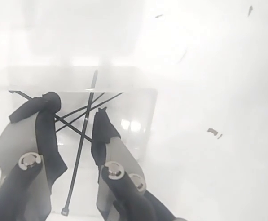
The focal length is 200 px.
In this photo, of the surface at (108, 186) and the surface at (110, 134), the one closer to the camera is the surface at (108, 186).
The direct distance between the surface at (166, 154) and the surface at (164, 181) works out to 2.7 centimeters.
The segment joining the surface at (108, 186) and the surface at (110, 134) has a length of 4.1 centimeters.
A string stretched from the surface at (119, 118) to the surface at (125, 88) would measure 2.3 centimeters.
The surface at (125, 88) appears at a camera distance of 14.2 centimeters.
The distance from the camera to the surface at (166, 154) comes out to 17.0 centimeters.
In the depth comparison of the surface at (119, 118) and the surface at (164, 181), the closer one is the surface at (119, 118).
